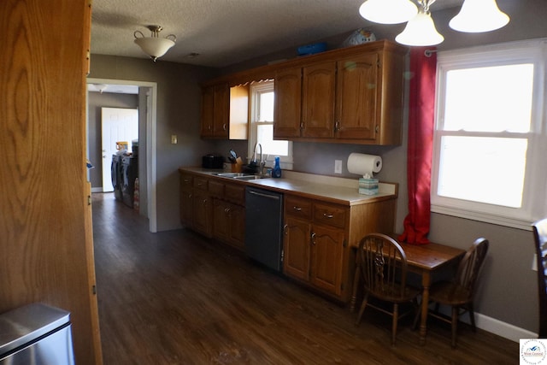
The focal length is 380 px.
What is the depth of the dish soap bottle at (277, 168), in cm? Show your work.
Edges: (276, 156), (276, 178)
Real size ≈ 24.5 cm
Apparent size = 178 − 156 = 22 px
Depth = focal length × real size / apparent size = 380 × 24.5 / 22 = 423.2 cm
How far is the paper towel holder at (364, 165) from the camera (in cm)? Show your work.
Edges: (346, 165), (382, 165)
Real size ≈ 30.1 cm
Apparent size = 382 − 346 = 36 px
Depth = focal length × real size / apparent size = 380 × 30.1 / 36 = 317.7 cm
